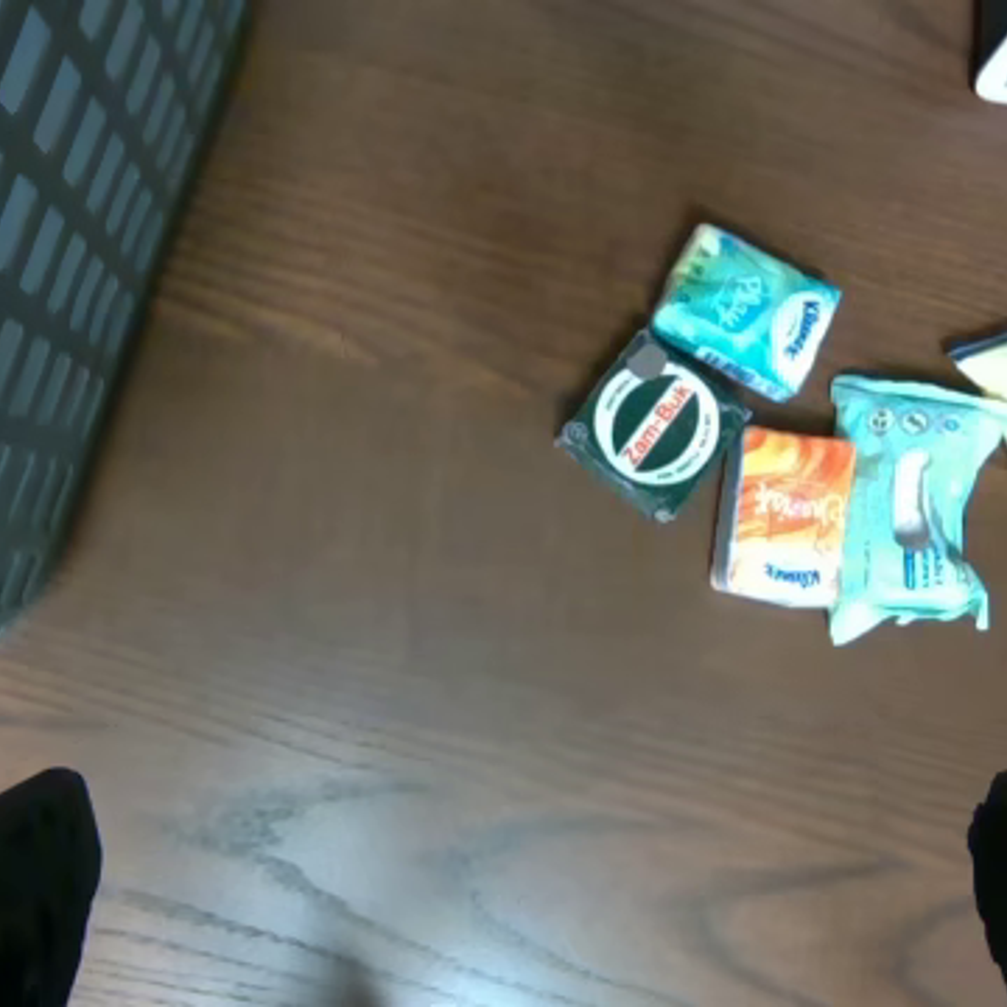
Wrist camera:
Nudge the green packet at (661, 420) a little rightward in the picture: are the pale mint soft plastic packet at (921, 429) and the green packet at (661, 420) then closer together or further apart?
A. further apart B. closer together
B. closer together
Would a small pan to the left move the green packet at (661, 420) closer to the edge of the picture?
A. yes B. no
A. yes
